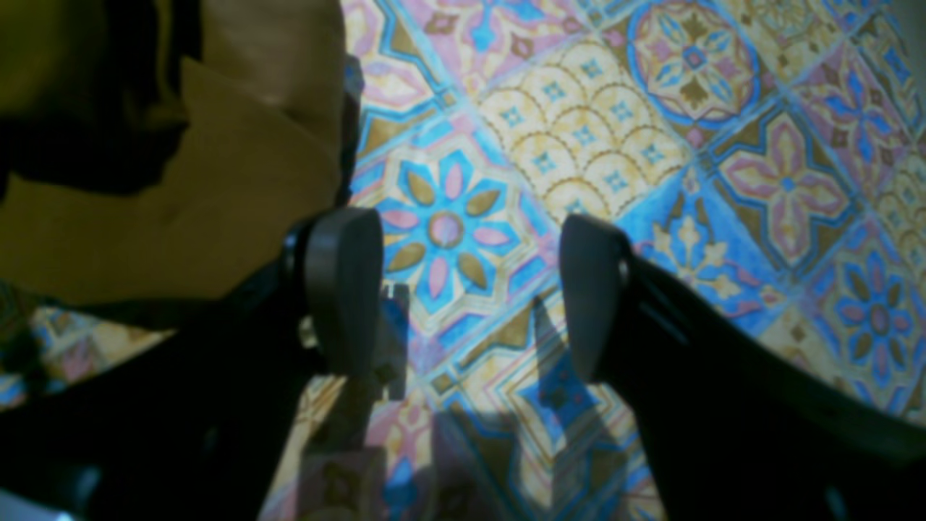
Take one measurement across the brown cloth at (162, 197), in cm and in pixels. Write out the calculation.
Physical size ≈ 12.8 cm
Opposite edges: (52, 297), (344, 33)
Size in the image = √((344 - 52)² + (297 - 33)²) = 394 px
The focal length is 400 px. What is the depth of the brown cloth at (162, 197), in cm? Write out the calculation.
Distance = focal length × physical size / size in the image = 400 × 12.8 / 394 = 13.0 cm
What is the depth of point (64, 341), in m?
0.14
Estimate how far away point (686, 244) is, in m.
0.20
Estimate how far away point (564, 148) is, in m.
0.20
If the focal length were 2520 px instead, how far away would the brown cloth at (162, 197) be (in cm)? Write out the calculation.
Distance = focal length × physical size / size in the image = 2520 × 12.8 / 394 = 81.9 cm
